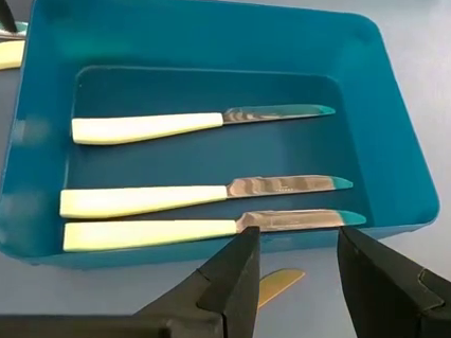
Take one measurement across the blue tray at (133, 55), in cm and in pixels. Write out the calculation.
Physical size ≈ 25.6 cm
Opposite edges: (11, 132), (413, 132)
Apparent size = 413 - 11 = 402 px
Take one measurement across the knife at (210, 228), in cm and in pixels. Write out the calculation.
Physical size ≈ 21.7 cm
Opposite edges: (64, 238), (365, 219)
Apparent size = sqrt((365 - 64)^2 + (238 - 219)^2) = 302 px
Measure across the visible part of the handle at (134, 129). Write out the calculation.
Physical size ≈ 10.9 cm
Opposite edges: (72, 132), (220, 125)
Apparent size = sqrt((220 - 72)^2 + (132 - 125)^2) = 148 px
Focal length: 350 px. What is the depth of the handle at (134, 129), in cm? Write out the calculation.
Depth = focal length * physical size / apparent size = 350 * 10.9 / 148 = 25.8 cm
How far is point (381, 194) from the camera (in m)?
0.280
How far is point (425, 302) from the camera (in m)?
0.063
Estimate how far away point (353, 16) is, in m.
0.281
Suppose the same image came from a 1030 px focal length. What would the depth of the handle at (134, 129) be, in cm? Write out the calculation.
Depth = focal length * physical size / apparent size = 1030 * 10.9 / 148 = 75.9 cm
